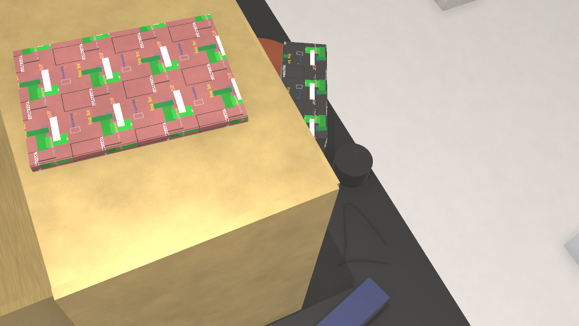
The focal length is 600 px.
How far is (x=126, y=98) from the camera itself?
1.836 feet

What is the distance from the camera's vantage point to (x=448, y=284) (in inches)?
72.55

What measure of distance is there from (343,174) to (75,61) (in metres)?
0.474

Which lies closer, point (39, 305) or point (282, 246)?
point (39, 305)

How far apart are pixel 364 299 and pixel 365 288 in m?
0.016

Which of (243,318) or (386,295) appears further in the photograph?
(386,295)

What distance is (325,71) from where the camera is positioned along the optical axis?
800 mm

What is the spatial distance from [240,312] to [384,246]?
281mm

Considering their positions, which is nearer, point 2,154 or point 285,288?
point 2,154

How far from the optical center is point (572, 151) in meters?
2.137

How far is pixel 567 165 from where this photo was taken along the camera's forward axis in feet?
6.903

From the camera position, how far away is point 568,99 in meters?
2.260

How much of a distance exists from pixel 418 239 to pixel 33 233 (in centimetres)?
147.5

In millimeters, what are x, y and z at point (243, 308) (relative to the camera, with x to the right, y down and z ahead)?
(-56, 175, 720)

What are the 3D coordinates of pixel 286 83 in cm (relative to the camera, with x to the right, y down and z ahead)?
(-0.4, -10.5, 78.5)

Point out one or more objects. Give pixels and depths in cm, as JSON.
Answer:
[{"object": "book", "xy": [125, 90], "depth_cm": 56.4}, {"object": "cylinder", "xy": [352, 165], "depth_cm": 93.7}]

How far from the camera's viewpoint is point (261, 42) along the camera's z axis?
3.545 ft

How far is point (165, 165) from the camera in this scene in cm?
53.7
